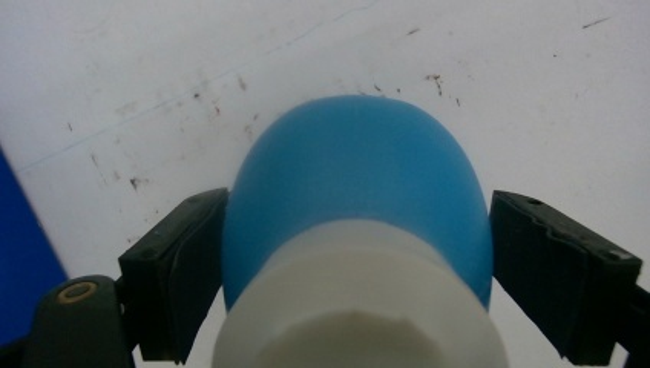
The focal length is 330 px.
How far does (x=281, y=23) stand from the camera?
209 mm

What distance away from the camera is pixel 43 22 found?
21.9 centimetres

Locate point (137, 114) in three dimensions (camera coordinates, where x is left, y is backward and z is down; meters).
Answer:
(0.127, -0.224, -0.048)

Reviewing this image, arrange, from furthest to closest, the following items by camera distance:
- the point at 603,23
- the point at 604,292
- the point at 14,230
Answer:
the point at 14,230
the point at 603,23
the point at 604,292

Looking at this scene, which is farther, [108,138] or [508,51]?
[108,138]

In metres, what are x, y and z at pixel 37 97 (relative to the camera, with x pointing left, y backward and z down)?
(0.198, -0.227, -0.060)

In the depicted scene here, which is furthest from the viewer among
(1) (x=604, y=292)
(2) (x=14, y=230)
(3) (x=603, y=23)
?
(2) (x=14, y=230)

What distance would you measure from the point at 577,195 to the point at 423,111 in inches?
4.56

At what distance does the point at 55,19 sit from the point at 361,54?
202 mm

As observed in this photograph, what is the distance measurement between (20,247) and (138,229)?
73mm

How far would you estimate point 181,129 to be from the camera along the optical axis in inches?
8.80

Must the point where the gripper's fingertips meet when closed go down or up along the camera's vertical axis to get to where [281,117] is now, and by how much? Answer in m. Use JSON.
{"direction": "up", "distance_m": 0.051}

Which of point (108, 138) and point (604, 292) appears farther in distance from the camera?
point (108, 138)

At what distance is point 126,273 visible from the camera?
65 mm

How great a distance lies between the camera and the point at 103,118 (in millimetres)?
226

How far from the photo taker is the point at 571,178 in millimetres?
213

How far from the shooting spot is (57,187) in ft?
0.773

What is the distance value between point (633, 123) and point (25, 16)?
15.63 inches

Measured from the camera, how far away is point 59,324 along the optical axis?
5.5 cm

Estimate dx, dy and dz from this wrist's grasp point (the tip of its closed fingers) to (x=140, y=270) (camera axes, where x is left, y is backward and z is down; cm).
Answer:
(4.6, 4.9, 0.9)

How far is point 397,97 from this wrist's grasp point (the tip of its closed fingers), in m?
0.122

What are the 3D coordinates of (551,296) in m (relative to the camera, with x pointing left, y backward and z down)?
(-0.052, -0.076, 0.026)

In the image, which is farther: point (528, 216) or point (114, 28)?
point (114, 28)

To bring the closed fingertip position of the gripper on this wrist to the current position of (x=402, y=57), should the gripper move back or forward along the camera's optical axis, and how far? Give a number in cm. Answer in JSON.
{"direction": "forward", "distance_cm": 9.4}

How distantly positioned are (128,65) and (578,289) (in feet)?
0.847

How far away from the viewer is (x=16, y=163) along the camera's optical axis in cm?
23.5

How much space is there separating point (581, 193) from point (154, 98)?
0.944ft
